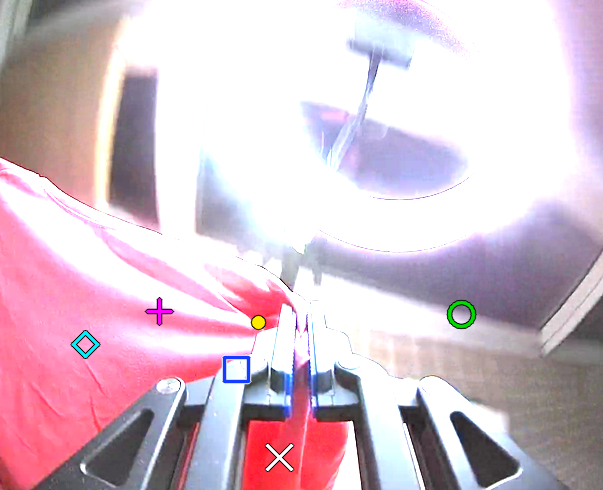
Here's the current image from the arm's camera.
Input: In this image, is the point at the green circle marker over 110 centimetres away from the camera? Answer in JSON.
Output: {"estimate": false}
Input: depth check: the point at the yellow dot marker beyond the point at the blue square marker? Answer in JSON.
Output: {"estimate": true}
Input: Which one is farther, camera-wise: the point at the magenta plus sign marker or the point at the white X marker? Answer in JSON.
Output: {"estimate": "point at the magenta plus sign marker"}
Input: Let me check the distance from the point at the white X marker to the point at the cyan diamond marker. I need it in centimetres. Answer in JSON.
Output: {"estimate_cm": 10.7}
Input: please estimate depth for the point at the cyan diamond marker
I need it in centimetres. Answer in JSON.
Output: {"estimate_cm": 10.0}
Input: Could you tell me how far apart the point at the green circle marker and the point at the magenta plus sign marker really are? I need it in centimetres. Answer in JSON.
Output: {"estimate_cm": 55.4}
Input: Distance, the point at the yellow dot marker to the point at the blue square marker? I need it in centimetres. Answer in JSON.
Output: {"estimate_cm": 4.8}
